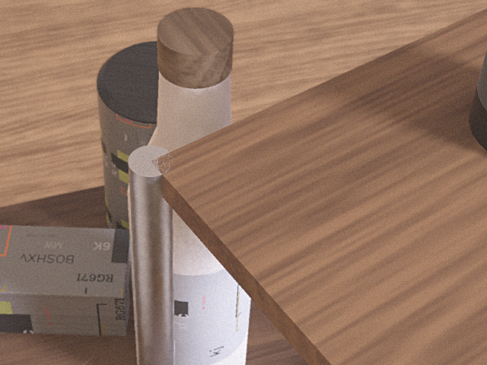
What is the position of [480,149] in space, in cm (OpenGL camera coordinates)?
(8.4, 1.2, -35.7)

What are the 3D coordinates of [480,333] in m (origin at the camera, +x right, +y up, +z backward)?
(0.071, -0.045, -0.303)

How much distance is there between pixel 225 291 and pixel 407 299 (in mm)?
175

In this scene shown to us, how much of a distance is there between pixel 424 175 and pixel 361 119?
34 millimetres

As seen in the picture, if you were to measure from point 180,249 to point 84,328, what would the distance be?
0.145 metres

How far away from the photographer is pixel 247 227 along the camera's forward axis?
0.327 m

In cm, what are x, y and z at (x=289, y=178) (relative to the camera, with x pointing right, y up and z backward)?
(1.6, 0.1, -34.4)

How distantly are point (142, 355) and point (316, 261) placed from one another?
0.430 feet

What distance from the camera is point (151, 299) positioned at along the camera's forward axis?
39.1 cm

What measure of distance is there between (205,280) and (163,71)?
0.110 m

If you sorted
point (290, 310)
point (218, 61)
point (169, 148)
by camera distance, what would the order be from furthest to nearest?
point (169, 148) → point (218, 61) → point (290, 310)

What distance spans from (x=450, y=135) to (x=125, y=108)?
212 mm

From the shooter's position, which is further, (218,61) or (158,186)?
(218,61)

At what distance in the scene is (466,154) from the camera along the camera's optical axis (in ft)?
1.166

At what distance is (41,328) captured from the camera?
1.854 feet

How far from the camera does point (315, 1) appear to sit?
225.8cm

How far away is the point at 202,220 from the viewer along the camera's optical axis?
0.330 meters

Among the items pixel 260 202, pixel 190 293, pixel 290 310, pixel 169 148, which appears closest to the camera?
pixel 290 310

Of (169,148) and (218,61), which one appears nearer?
(218,61)

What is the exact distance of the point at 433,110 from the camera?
370mm

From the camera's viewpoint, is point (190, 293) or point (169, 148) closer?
point (169, 148)

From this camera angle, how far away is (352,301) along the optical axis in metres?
0.309

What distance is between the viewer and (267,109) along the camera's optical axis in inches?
14.44
